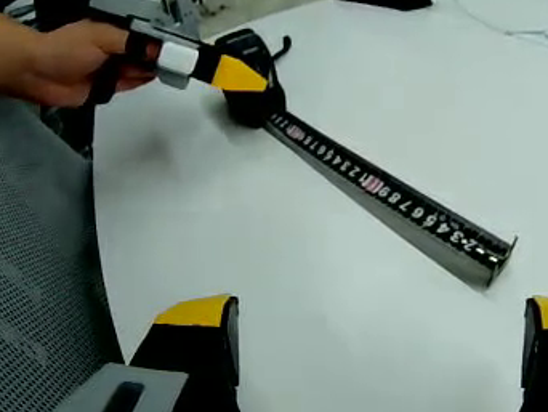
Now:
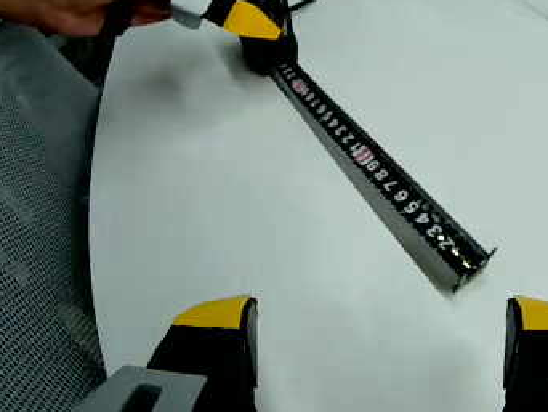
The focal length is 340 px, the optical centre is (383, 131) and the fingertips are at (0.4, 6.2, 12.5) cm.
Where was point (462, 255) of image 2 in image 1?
[488, 251]
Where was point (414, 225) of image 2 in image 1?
[437, 235]
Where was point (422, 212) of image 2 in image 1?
[441, 223]
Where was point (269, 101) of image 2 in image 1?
[266, 152]
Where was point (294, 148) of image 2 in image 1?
[299, 188]
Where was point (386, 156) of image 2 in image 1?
[396, 180]
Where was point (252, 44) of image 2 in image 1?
[240, 98]
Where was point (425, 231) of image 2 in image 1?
[449, 239]
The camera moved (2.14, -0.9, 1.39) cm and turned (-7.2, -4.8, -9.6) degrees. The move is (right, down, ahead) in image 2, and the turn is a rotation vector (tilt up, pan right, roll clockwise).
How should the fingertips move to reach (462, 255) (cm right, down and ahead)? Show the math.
Same point in image 1: (488, 251)
Lens distortion: significant, but it mostly cancels in the depth
Without the rotation = (488, 251) rotated by (7.2, 4.8, 9.6) degrees = (497, 225)
Disparity in x = 497 - 462 = 35 px
Pixels from centre = 497 - 383 = 114 px
Depth = (focal length * move right - pixels from centre * move ahead) / disparity = (340 * 2.14 - 114 * 1.39) / 35 = (727.6 - 158.46) / 35 = 569.14 / 35 = 16.3 cm
Right of the camera ≈ 4.0 cm
Down from the camera ≈ 6.4 cm
From the fingertips = (right, down, depth) - fingertips = (4.0, 6.4, 16.3) - (0.4, 6.2, 12.5) = (3.6, 0.2, 3.8) cm
Would the fingertips close on that exact spot? no
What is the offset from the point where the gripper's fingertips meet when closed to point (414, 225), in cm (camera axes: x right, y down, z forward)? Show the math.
Same point in image 1: (437, 235)
Lens distortion: small
Without the rotation = (437, 235) rotated by (7.2, 4.8, 9.6) degrees = (450, 201)
Disparity in x = 450 - 414 = 36 px
Pixels from centre = 450 - 383 = 67 px
Depth = (focal length * move right - pixels from centre * move ahead) / disparity = (340 * 2.14 - 67 * 1.39) / 36 = (727.6 - 93.13) / 36 = 634.47 / 36 = 17.6 cm
Right of the camera = (x - centre x) * depth / focal length = (414 - 383) * 17.6 / 340 = 1.6 cm
Down from the camera = (y - centre y) * depth / focal length = (225 - 131) * 17.6 / 340 = 4.9 cm
From the fingertips = (right, down, depth) - fingertips = (1.6, 4.9, 17.6) - (0.4, 6.2, 12.5) = (1.2, -1.3, 5.1) cm
Would the fingertips close on that exact spot? no
